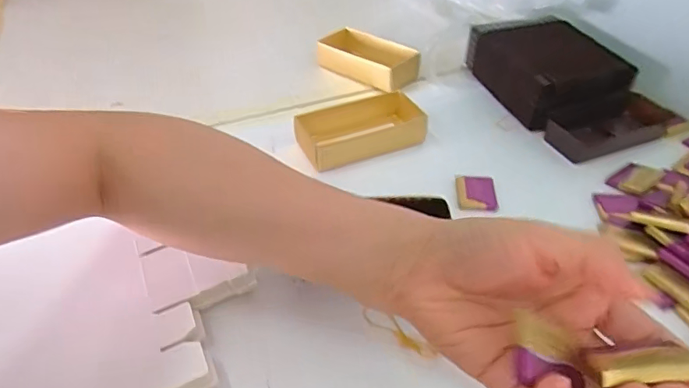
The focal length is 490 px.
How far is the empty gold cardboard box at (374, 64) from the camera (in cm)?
59.0
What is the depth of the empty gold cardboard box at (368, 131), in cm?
47.7
